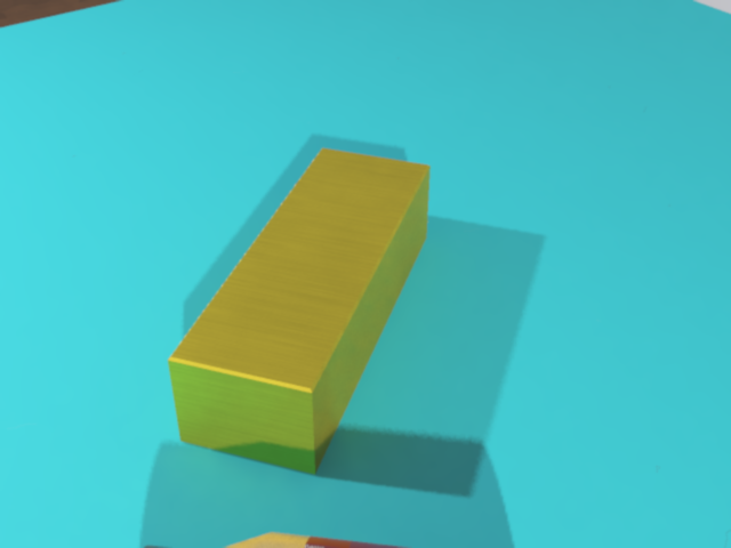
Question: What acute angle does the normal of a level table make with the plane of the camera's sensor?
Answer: 37°.

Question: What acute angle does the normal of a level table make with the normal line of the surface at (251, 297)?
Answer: 0°.

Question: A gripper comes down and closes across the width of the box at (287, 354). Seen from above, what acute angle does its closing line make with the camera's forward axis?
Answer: 72°.

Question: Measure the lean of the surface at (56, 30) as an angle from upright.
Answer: 90°.

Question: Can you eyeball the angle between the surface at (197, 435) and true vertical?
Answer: 0°.

